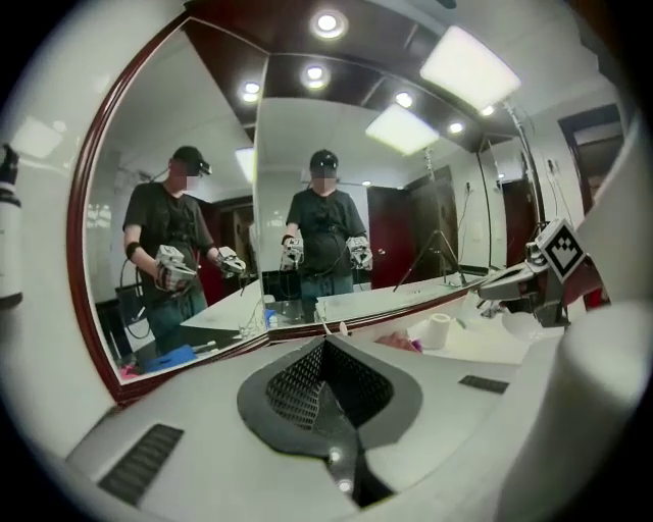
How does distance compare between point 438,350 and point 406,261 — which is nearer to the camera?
point 438,350

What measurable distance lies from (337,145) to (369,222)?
0.99 metres

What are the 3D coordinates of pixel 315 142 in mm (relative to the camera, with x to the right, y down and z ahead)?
(-67, -1171, 1343)

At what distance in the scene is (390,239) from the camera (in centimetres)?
193.5

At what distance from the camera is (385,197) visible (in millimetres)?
1923

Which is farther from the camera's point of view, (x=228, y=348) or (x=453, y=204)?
(x=453, y=204)

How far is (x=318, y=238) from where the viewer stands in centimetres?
100.3

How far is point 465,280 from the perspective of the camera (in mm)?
669

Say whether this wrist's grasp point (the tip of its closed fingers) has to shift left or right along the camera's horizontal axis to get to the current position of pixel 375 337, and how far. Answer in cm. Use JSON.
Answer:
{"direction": "right", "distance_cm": 16.2}

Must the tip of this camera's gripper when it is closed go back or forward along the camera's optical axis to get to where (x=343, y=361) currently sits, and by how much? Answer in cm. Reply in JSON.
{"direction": "back", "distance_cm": 3.2}

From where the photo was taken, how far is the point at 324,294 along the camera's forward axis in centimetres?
105.4

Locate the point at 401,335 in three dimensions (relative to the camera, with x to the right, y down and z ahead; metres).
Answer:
(0.253, 0.252, 0.432)

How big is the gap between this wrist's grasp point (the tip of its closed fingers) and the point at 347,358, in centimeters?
3.5

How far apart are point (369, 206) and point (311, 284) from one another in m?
1.39

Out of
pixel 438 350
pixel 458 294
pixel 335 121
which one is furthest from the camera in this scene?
pixel 335 121

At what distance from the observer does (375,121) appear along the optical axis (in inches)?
27.42

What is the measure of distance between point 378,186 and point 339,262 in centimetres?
152.2

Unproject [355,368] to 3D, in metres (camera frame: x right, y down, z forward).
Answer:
(0.017, 0.057, 0.068)

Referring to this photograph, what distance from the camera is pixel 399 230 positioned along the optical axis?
77.15 inches

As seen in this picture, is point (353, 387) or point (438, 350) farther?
point (438, 350)

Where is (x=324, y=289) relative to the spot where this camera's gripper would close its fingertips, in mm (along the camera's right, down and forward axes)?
(9, 164, 945)

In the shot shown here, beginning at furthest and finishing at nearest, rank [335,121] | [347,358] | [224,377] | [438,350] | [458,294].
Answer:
[335,121], [458,294], [438,350], [347,358], [224,377]

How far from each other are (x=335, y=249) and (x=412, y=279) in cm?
160.4

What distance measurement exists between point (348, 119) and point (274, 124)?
62.2 cm

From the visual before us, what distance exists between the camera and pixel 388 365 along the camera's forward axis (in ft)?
0.19

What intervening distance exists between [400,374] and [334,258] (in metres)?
0.97

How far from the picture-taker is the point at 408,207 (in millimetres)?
1985
